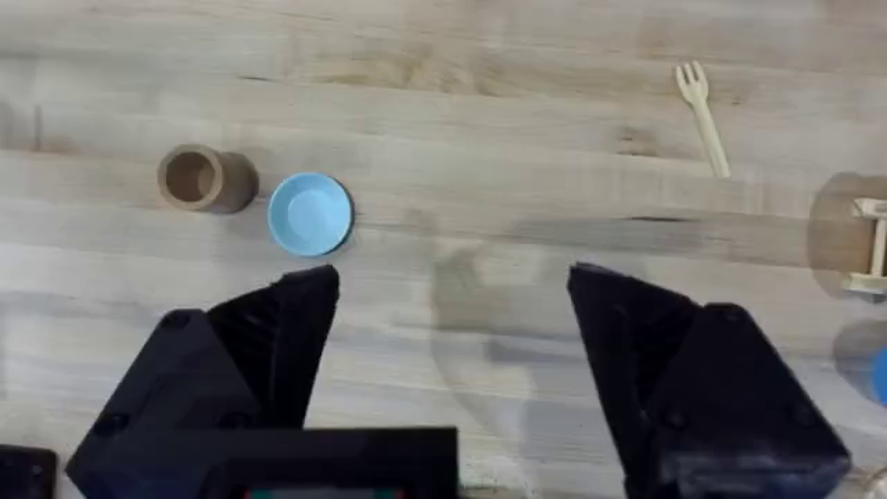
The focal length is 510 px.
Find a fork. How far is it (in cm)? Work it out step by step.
Position in the image: (688, 74)
Edge pixels: (686, 64), (724, 177)
Apparent size = sqrt((724 - 686)^2 + (177 - 64)^2) = 119 px
Real size ≈ 11.2 cm
Depth = focal length * real size / apparent size = 510 * 11.2 / 119 = 48.0 cm
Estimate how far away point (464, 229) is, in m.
0.481
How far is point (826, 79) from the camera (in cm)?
47.2
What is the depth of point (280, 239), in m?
0.474
